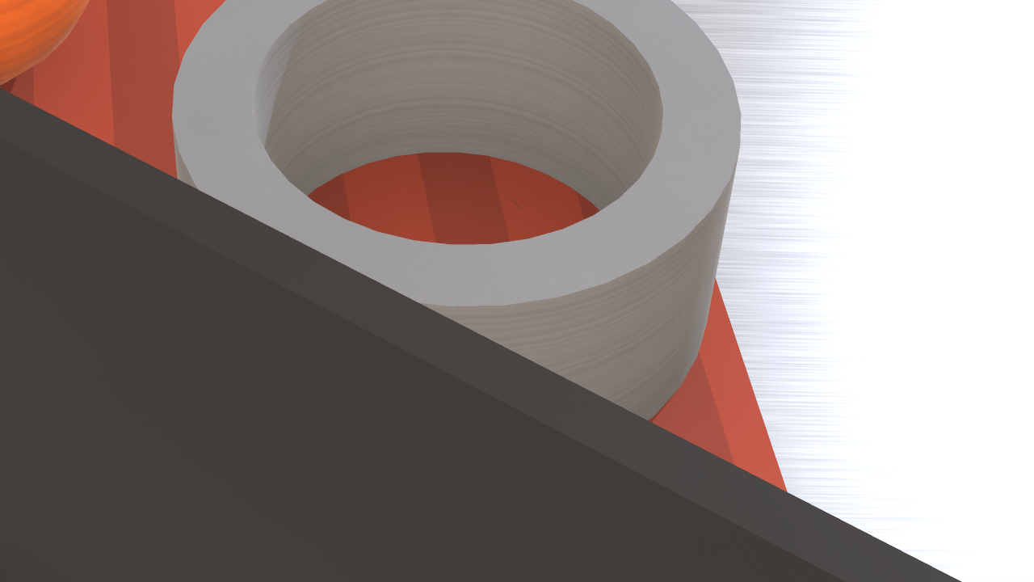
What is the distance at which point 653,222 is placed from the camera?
0.349 meters

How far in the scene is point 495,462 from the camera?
23.2 cm

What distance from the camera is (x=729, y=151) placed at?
362 millimetres

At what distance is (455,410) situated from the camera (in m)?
0.230

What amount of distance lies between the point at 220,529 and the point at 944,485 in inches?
6.15

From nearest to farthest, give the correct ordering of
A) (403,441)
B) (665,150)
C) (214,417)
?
(403,441) < (214,417) < (665,150)

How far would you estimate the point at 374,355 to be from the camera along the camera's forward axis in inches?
9.14

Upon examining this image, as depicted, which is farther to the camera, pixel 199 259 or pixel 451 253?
pixel 451 253

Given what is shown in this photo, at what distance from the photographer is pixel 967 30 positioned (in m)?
0.472

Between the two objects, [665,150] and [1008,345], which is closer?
[665,150]

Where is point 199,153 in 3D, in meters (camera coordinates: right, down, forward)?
(-0.057, -0.024, 0.354)

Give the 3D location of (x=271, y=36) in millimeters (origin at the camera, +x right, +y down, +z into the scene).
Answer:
(-47, -48, 377)

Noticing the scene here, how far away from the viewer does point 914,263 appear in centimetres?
41.7

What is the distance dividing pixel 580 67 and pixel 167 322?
0.165 m

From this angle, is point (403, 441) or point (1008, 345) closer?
point (403, 441)

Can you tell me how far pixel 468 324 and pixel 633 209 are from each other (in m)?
0.038

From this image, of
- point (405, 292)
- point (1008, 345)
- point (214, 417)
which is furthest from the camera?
point (1008, 345)

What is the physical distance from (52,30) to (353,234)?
4.19 inches

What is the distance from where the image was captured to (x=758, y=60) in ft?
1.509

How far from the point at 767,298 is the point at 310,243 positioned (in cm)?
11.0

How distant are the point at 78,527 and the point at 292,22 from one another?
0.118m

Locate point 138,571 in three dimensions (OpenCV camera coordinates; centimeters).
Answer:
(-5.8, 4.3, 30.3)

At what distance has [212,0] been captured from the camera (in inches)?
18.11
